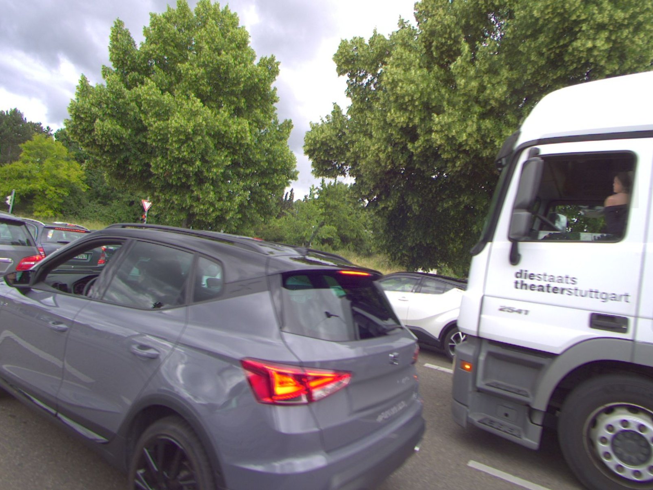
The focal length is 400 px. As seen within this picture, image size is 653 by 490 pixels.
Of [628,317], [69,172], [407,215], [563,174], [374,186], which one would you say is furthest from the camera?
[69,172]

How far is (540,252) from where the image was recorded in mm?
3313

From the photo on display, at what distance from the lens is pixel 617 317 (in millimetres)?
2978

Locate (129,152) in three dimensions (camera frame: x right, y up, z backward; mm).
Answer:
(-8122, 3675, -17112)

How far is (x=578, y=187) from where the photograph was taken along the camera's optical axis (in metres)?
5.08

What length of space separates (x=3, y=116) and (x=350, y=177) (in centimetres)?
7056

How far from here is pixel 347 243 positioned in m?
44.6

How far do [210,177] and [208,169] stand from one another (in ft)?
1.10

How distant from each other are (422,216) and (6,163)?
7205cm

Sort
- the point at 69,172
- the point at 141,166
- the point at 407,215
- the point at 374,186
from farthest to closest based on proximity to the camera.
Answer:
the point at 69,172
the point at 141,166
the point at 407,215
the point at 374,186

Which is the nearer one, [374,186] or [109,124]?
[374,186]

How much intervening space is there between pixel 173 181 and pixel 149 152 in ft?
7.07

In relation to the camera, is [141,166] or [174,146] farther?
[141,166]

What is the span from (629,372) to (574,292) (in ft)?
3.19

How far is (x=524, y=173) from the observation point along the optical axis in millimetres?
3240

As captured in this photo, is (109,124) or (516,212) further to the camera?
(109,124)

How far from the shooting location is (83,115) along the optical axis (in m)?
15.5

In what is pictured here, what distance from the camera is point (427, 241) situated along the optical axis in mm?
12084

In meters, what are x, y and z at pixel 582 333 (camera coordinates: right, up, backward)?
(2.02, -0.67, -3.10)

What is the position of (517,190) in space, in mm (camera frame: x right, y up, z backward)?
(1685, 465, -3501)

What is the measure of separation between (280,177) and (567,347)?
57.3 feet

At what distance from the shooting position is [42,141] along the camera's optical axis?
196 ft

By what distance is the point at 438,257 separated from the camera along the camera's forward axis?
45.3 ft
